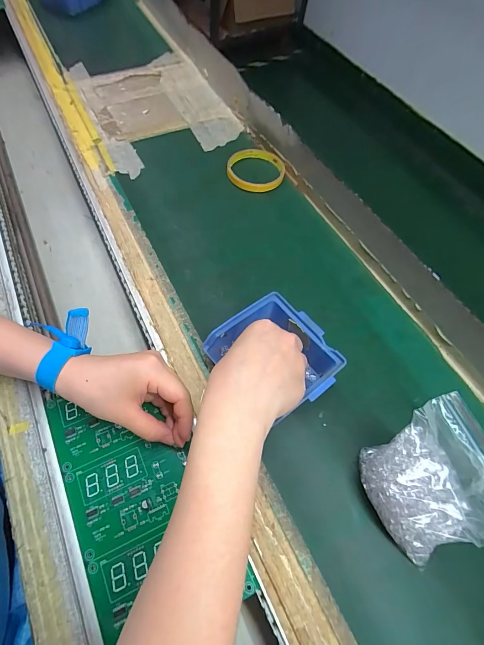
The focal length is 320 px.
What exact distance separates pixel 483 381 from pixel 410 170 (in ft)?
6.19

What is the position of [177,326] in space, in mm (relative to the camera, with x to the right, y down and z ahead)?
(-74, 6, 348)

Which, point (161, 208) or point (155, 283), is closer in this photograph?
point (155, 283)

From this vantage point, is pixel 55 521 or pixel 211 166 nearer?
pixel 55 521

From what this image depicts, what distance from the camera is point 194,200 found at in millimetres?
454

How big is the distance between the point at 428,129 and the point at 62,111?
1.71 m

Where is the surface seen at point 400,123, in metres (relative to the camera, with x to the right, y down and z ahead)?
(0.758, -0.969, 1.768)

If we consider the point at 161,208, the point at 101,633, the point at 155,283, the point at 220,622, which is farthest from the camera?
the point at 161,208

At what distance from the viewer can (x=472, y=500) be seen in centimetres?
25.3

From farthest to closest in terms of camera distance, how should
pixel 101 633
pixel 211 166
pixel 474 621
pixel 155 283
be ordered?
pixel 211 166 > pixel 155 283 > pixel 474 621 > pixel 101 633

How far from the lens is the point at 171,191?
46.0 cm

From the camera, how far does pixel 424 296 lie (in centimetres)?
37.1

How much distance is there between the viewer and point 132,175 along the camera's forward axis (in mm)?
468

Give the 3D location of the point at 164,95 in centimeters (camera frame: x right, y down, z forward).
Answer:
(-14.4, -40.3, 58.6)

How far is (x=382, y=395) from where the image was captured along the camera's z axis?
1.103ft

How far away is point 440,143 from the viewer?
168.1 centimetres

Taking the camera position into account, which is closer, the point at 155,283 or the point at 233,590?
the point at 233,590

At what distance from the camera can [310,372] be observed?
34.1 centimetres

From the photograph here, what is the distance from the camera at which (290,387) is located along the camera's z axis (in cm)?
24.6

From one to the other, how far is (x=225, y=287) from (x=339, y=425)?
194 millimetres

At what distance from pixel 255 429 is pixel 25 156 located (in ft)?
2.57

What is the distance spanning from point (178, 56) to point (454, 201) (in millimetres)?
1631

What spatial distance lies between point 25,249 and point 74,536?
16.75 inches
